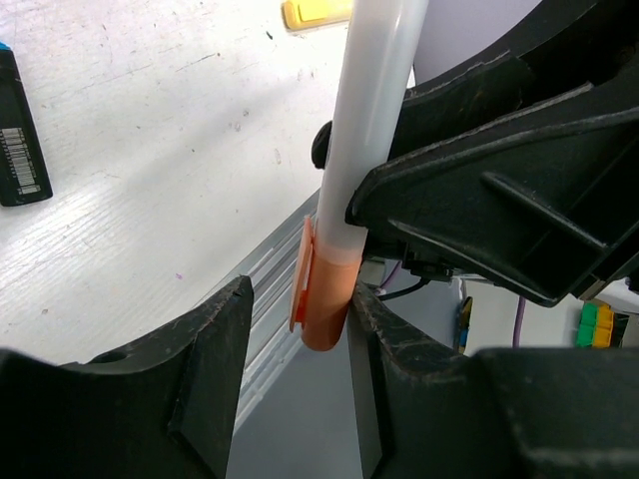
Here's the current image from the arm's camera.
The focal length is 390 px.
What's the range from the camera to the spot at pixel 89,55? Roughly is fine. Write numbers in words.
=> nine inches
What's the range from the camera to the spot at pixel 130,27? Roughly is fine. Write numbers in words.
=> ten inches
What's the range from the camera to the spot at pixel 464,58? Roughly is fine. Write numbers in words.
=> twenty-two inches
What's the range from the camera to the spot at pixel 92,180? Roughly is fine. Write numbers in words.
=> nine inches
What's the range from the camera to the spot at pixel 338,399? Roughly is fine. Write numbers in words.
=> twenty inches
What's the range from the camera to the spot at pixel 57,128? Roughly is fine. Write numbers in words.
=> nine inches
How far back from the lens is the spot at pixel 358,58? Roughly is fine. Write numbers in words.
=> three inches
